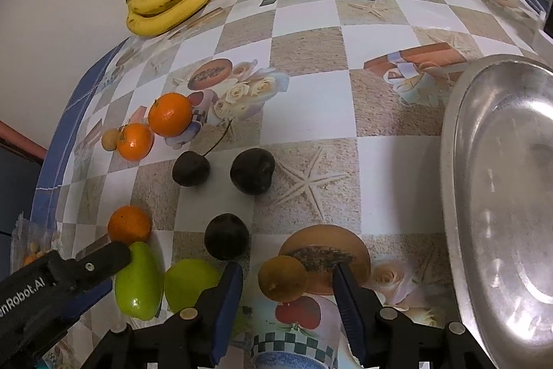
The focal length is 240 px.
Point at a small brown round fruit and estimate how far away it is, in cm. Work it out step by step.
Pixel: (282, 277)
Endpoints: (259, 287), (306, 271)
Size in pixels = √((306 - 259)² + (287 - 271)²) = 50 px
Real size ≈ 2.5 cm
Distance = focal length · real size / size in pixels = 240 · 2.5 / 50 = 12.0 cm
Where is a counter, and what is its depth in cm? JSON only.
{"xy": [309, 54], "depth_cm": 17.2}
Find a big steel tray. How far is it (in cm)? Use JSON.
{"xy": [455, 180], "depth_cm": 9.2}
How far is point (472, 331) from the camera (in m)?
0.070
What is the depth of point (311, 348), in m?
0.118
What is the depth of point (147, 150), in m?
0.195
